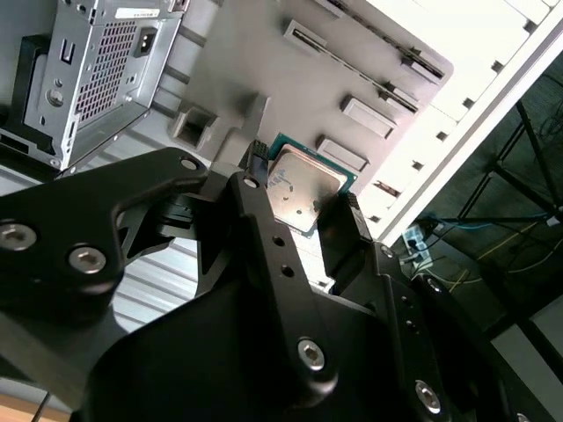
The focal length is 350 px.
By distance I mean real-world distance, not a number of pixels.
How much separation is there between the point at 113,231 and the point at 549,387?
6.075ft

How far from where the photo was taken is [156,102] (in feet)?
1.17

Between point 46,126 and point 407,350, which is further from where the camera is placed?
point 46,126

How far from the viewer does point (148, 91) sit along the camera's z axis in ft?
1.12

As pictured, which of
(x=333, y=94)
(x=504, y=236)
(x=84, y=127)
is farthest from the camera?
(x=504, y=236)

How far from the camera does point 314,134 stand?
364 mm

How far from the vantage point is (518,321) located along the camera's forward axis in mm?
1231

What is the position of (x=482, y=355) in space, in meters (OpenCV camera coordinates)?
(0.053, 0.039, 0.091)

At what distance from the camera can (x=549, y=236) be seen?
141.3 cm

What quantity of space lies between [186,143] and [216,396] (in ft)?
0.99

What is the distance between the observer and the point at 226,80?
340mm

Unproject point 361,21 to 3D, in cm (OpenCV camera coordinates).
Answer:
(7.2, -16.8, 30.9)

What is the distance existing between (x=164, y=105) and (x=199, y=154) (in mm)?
60

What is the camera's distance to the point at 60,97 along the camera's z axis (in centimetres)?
18.7

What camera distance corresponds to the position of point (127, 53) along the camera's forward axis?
27.0 cm

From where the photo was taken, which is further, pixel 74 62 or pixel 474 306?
pixel 474 306

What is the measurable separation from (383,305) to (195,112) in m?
0.30

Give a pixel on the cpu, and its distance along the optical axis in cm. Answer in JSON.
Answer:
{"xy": [303, 188], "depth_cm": 14.6}
